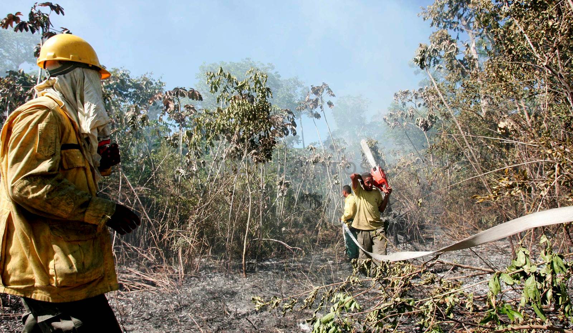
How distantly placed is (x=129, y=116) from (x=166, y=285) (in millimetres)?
3038

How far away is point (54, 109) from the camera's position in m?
1.38

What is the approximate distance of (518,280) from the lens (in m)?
1.38

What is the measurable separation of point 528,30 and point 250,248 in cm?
451

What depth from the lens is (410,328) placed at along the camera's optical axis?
7.78 feet

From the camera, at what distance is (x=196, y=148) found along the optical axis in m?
5.26

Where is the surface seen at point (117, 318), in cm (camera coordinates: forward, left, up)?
(309, 155, -139)

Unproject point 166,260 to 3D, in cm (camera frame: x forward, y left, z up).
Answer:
(461, 163, -129)

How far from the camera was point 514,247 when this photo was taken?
4.23 metres

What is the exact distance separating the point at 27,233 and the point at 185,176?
4.12m

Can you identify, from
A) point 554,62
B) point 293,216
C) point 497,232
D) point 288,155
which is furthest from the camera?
point 288,155

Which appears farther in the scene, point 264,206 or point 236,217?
point 264,206

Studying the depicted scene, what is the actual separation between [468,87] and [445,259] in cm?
262

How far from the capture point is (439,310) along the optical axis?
1.86 m

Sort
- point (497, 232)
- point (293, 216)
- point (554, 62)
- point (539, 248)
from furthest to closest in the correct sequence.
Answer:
point (293, 216), point (539, 248), point (554, 62), point (497, 232)

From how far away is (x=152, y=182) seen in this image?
19.2 ft

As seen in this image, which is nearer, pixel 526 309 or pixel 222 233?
pixel 526 309

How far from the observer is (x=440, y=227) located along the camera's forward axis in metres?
5.86

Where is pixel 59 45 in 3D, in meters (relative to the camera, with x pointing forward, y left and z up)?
(1.55, 1.04, 0.56)

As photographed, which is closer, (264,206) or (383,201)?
(383,201)

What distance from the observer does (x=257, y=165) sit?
16.6ft

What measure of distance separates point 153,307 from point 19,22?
3511mm

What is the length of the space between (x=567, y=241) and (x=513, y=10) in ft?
7.82
